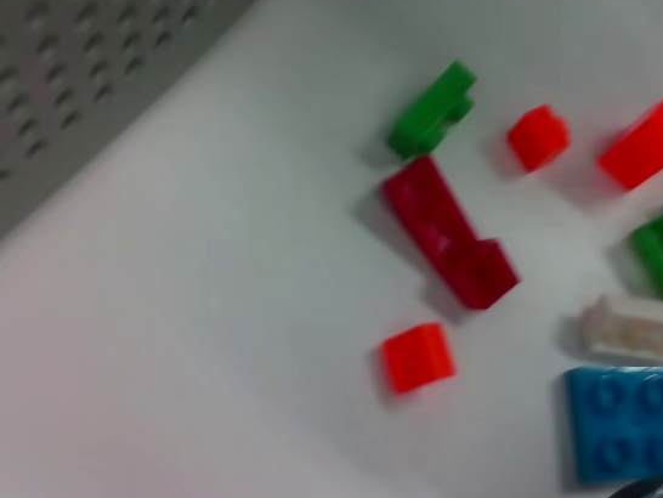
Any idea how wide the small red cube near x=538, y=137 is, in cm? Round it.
2
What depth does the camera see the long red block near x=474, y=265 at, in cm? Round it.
22
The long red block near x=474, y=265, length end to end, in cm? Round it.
5
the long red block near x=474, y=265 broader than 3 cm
No
